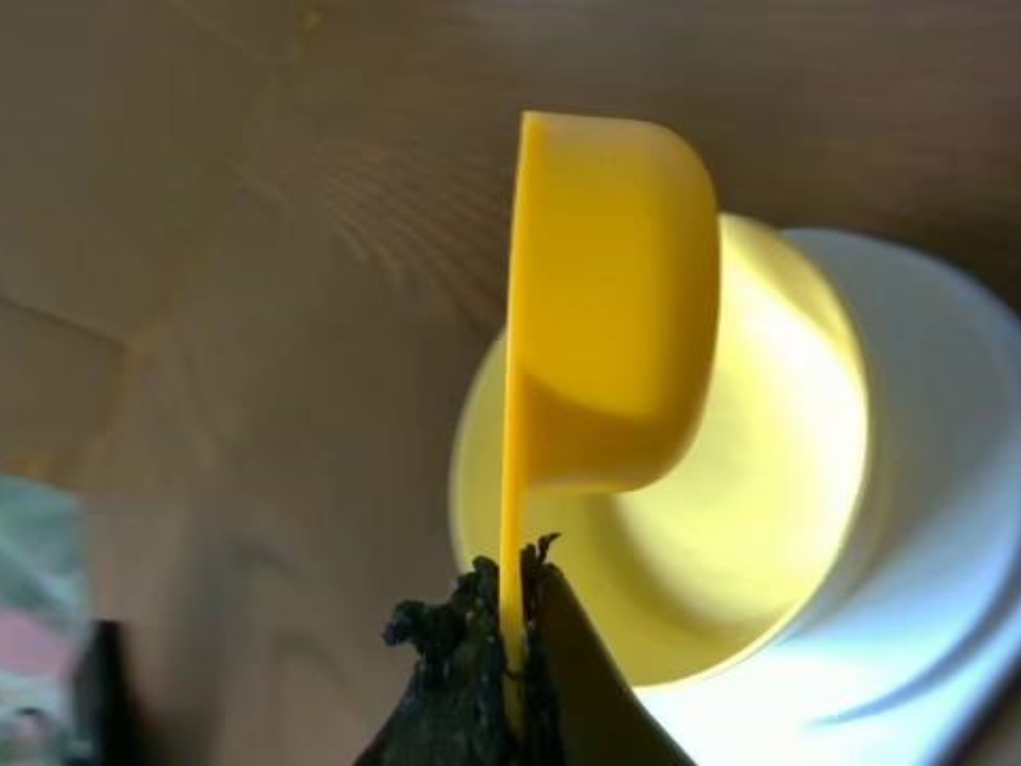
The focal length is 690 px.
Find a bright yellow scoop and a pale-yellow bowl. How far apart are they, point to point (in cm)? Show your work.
Bright yellow scoop: at (613, 296), depth ≈ 9.5 cm
Pale-yellow bowl: at (707, 556), depth ≈ 18.5 cm
Gap across the image ≈ 7.2 cm
Depth gap = 18.5 - 9.5 = 9.0 cm
Straight-line distance = √(gap across the image² + depth gap²) = √(7.2² + 9.0²) = 11.5 cm
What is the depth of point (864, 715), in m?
0.163
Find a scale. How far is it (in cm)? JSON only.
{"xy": [868, 690], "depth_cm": 15.6}
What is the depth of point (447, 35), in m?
0.534
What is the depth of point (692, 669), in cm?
14.5
